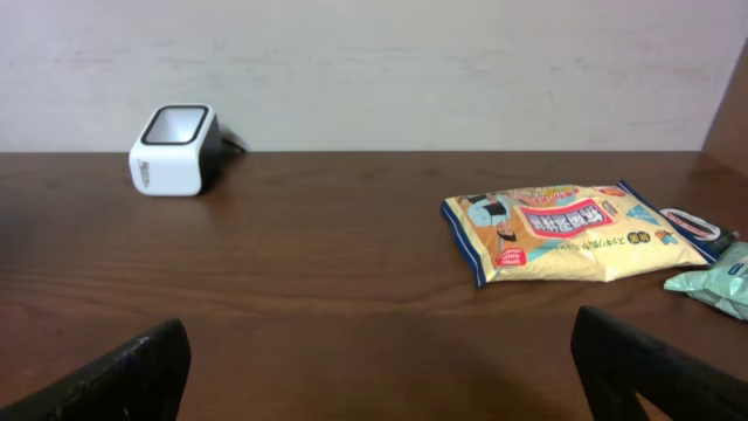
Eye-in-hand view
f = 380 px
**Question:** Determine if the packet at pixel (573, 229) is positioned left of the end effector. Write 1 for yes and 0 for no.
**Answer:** 0

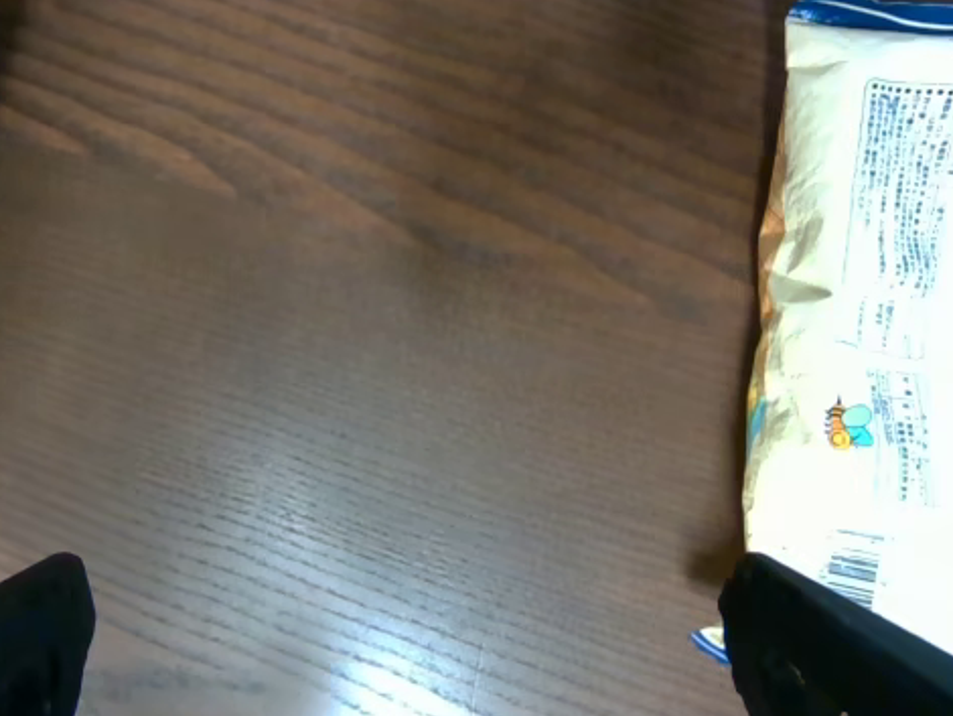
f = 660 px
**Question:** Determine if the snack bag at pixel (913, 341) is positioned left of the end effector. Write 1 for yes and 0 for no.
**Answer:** 0

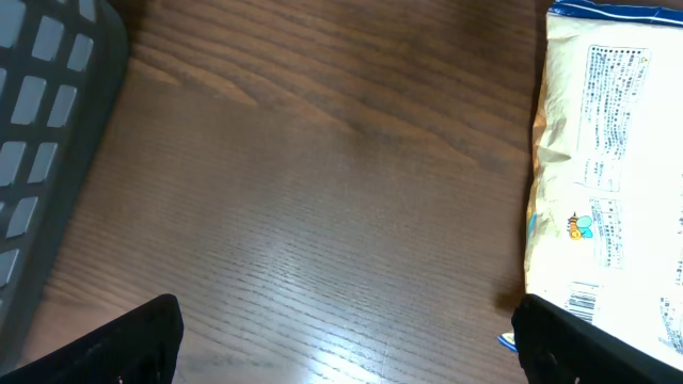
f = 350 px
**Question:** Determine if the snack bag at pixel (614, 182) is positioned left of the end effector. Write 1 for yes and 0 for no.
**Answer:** 0

